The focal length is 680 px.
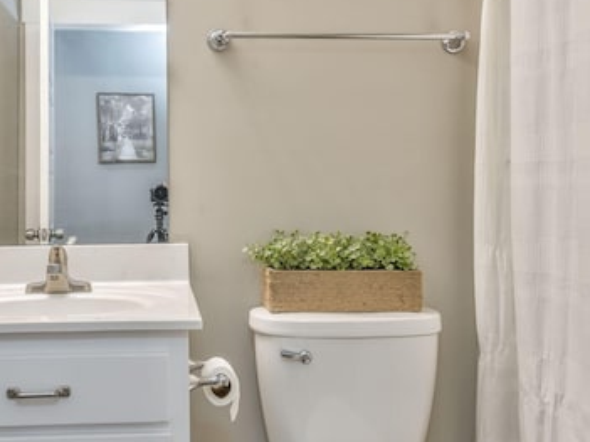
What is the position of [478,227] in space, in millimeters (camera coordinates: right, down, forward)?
(443, 13, 1763)

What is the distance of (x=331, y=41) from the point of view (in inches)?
73.1

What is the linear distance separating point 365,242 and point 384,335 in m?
0.24

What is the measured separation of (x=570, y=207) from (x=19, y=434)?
1135 millimetres

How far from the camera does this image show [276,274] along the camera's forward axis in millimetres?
1704

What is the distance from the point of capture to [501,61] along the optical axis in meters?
1.74

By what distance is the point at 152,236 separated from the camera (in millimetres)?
1792

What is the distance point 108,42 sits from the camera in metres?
1.73

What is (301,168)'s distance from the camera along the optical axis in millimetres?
1860

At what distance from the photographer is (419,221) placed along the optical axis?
75.8 inches

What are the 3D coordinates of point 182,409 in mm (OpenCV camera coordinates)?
(-211, 348, 1278)

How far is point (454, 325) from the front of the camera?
6.42 feet

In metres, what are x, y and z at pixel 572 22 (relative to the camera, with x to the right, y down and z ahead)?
(0.54, -0.39, 1.40)

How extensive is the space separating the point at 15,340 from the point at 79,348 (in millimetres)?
118

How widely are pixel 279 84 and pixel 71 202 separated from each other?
64 centimetres

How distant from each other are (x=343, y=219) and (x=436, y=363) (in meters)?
0.43

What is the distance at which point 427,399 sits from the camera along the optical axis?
1.70 metres

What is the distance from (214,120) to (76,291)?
573 millimetres
